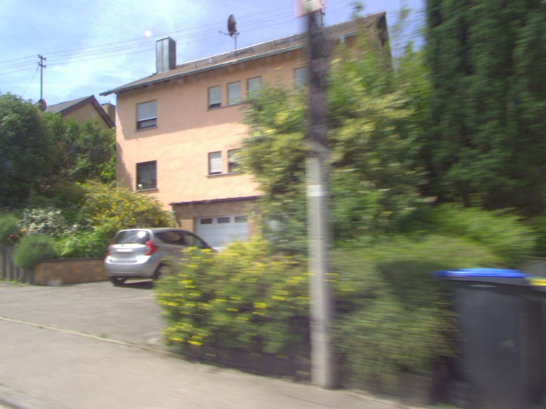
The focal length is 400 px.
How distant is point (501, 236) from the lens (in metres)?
5.46

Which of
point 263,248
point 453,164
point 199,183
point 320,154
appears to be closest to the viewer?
point 320,154

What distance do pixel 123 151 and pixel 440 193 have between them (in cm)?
1637

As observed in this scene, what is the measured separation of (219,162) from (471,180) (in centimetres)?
1229

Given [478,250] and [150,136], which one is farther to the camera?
[150,136]

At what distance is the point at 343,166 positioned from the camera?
5764 millimetres

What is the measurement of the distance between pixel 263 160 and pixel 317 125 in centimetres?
282

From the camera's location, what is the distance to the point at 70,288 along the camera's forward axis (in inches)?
378

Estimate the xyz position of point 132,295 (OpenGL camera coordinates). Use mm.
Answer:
(-3054, -1900, -8516)

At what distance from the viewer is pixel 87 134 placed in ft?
62.5

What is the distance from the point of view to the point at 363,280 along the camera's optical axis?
395 cm

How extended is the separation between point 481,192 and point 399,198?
6.13 feet

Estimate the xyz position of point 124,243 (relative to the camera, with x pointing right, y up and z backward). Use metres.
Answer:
(-3.75, -0.94, -9.95)

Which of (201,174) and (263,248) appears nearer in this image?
(263,248)

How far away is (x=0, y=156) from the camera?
12083 mm

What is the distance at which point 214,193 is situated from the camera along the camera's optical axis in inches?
674

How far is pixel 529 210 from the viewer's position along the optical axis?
21.8ft

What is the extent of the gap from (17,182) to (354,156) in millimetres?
11750

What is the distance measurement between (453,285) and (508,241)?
2630mm

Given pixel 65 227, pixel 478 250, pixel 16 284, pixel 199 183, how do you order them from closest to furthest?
pixel 478 250 < pixel 16 284 < pixel 65 227 < pixel 199 183

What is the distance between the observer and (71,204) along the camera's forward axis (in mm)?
13693

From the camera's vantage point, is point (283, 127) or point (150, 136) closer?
point (283, 127)

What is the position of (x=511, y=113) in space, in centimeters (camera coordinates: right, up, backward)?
(355, 129, -618)
